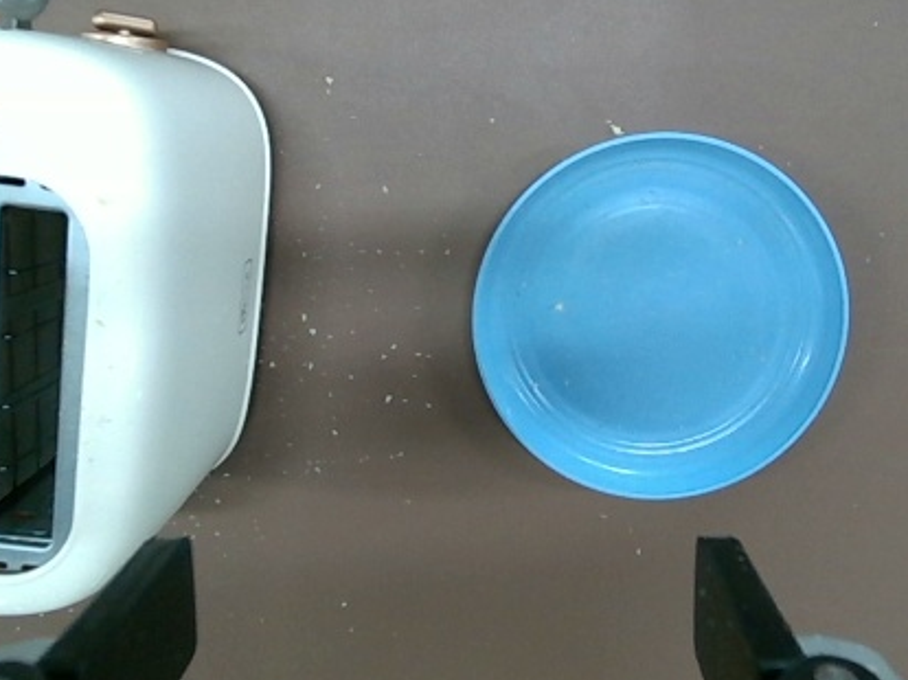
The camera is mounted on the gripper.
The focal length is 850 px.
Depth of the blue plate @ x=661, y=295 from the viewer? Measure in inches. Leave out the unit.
18.3

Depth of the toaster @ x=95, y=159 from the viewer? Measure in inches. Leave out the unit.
11.7

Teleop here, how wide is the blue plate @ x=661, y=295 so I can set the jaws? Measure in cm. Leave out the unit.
19.8

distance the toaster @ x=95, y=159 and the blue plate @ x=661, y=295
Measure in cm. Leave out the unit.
29.1

